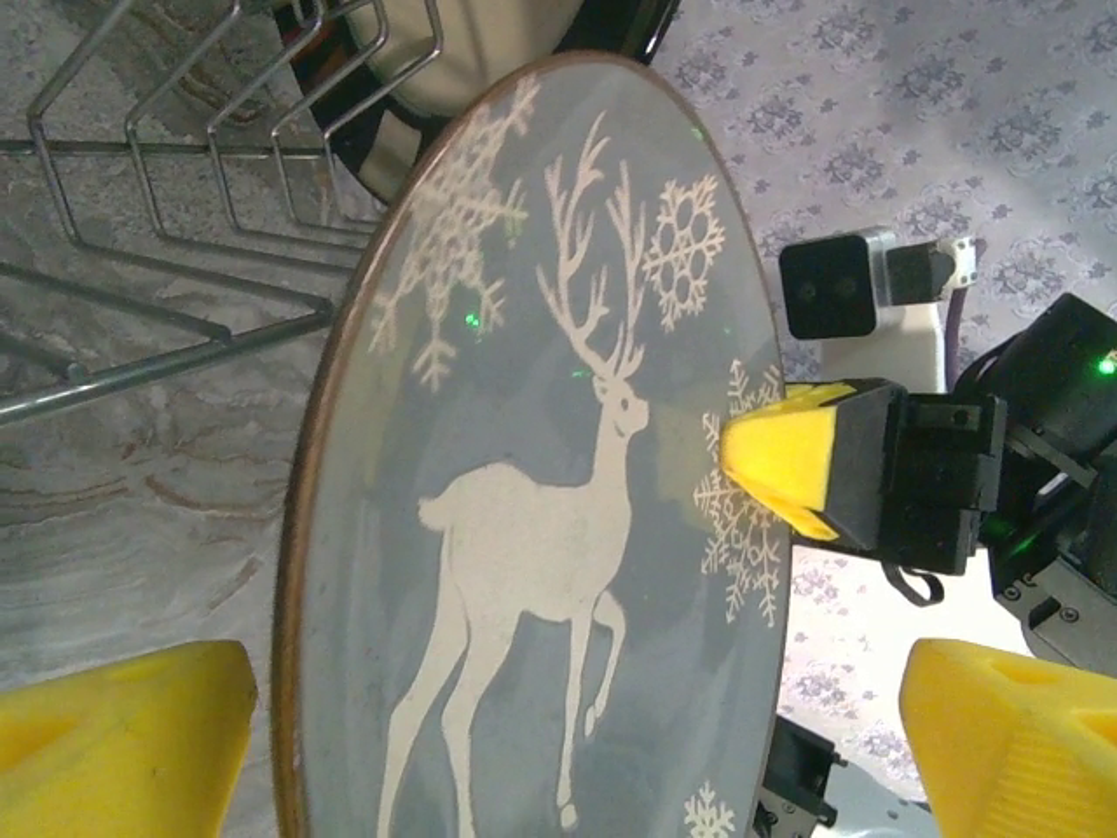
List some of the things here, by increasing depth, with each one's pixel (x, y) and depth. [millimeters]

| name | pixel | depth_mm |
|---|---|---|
| black and beige plate | [484, 41] | 212 |
| metal wire dish rack | [236, 234] | 247 |

